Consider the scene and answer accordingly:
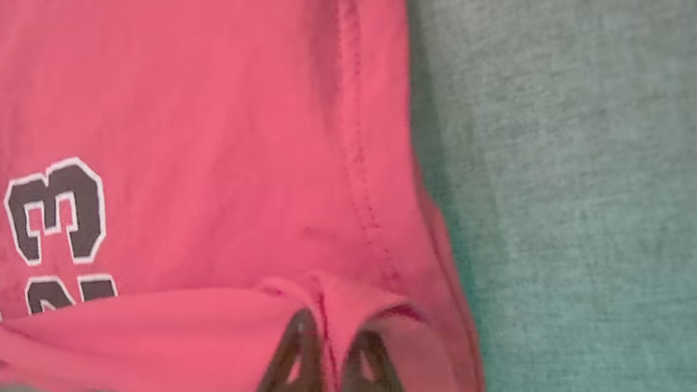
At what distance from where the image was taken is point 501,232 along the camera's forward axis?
126 millimetres

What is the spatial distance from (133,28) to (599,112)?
0.510 ft

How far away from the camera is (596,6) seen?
0.120m

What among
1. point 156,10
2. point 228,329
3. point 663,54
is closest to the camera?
point 663,54

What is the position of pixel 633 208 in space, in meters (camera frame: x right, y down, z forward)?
(0.066, 0.003, 0.113)

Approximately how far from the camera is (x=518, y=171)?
0.125 meters

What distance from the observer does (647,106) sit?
0.373 feet

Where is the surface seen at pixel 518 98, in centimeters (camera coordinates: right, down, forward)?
(4.2, -2.3, 12.6)

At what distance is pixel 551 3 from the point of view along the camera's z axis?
0.124 meters

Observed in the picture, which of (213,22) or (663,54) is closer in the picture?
(663,54)

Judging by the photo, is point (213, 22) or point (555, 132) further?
point (213, 22)

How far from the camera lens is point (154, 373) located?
0.164m

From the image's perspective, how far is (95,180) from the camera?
0.191 m

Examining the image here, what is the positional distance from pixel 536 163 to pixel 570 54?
2.6 centimetres

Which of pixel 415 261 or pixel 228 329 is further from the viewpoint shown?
pixel 228 329

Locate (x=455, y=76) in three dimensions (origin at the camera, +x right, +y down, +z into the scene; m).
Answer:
(0.028, -0.030, 0.133)

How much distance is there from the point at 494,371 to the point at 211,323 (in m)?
0.088

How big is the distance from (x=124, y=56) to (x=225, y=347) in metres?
0.115

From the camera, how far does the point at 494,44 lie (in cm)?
12.9

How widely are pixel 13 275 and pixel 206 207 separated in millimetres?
146

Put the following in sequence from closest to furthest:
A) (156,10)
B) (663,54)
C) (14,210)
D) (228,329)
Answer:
1. (663,54)
2. (228,329)
3. (156,10)
4. (14,210)

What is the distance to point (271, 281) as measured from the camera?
0.473 feet

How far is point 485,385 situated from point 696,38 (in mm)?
94
